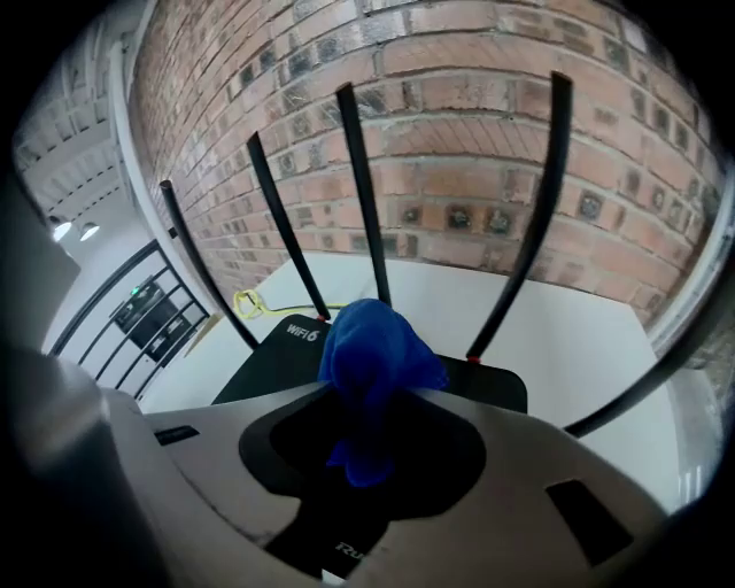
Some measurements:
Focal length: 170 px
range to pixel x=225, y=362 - 21.2 cm.
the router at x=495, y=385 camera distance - 10.9 cm.
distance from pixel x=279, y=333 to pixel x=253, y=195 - 44.5 cm.
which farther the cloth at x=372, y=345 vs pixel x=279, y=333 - Pixel x=279, y=333.
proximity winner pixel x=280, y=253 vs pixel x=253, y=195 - Pixel x=253, y=195.
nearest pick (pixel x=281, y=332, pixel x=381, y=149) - Pixel x=281, y=332.
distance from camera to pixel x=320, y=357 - 15.4 cm.
